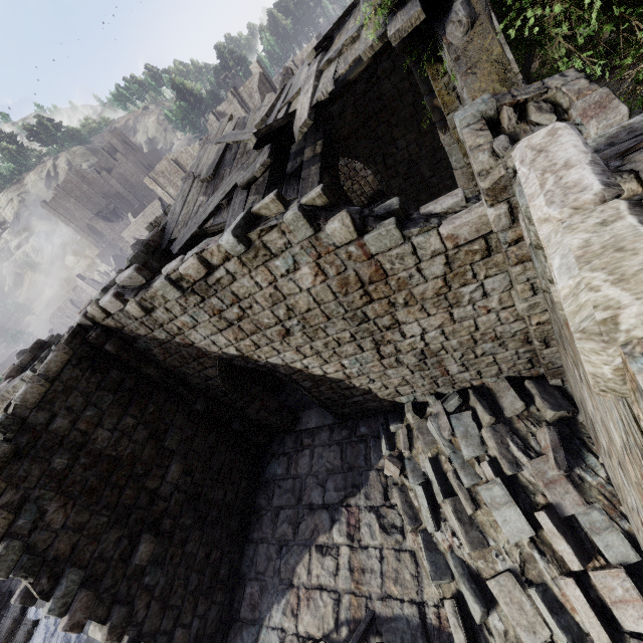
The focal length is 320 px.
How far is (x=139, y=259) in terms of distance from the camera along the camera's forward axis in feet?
31.4

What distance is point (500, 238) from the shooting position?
4.18 meters

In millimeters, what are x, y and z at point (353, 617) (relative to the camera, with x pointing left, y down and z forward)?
(-666, 6230, 6770)

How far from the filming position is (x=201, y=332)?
7328mm

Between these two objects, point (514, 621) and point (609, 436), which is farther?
point (514, 621)

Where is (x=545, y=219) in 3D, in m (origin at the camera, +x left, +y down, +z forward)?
(-0.79, -0.36, 1.14)

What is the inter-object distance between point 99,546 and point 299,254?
7.51 meters

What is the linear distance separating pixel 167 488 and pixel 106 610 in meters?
2.38

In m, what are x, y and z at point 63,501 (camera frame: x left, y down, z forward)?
(5.29, 3.70, 6.60)

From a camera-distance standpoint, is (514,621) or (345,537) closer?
(514,621)

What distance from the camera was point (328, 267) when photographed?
17.8 feet

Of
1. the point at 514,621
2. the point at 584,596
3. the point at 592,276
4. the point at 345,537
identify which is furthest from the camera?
the point at 345,537

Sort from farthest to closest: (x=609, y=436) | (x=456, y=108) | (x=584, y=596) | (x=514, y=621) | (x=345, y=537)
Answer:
(x=345, y=537) > (x=456, y=108) > (x=514, y=621) > (x=584, y=596) > (x=609, y=436)

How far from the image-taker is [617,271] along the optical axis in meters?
0.84

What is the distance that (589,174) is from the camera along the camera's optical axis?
3.65ft

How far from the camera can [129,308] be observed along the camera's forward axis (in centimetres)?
693

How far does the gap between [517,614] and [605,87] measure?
7.32m

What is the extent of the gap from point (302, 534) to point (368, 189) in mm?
21067

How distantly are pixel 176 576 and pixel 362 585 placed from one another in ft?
14.8

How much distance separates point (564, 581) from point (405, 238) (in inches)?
227

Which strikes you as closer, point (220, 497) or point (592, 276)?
point (592, 276)

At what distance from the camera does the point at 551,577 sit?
5.09 m

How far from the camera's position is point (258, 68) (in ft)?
141
